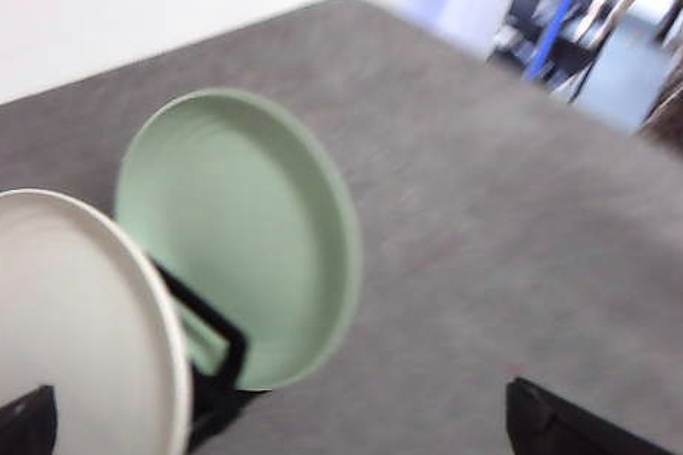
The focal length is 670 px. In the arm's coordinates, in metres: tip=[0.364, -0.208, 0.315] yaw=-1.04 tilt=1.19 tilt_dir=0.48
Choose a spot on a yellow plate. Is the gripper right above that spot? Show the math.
Yellow plate: pixel (44, 373)
Going straight down, the gripper lands: below the picture
Offset right in the picture ≈ -0.114 m
Offset up in the picture ≈ 0.167 m
Picture right, in the arm's axes = (cos(yaw), sin(yaw)) = (cos(-1.04), sin(-1.04)) = (0.506, -0.862)
Picture up, in the arm's axes = (-sin(yaw), cos(yaw)) = (0.862, 0.506)
Move = offset right × picture right + offset up × picture up = -0.114 × (0.506, -0.862) + 0.167 × (0.862, 0.506) = (0.086, 0.183) m
Goal = tip + move = (0.364, -0.208) + (0.086, 0.183) = (0.450, -0.025) m
Length of the move = √(0.086² + 0.183²) = 0.202 m
Lined up (within 0.02 m)? 0.202 ≥ 0.02, so no
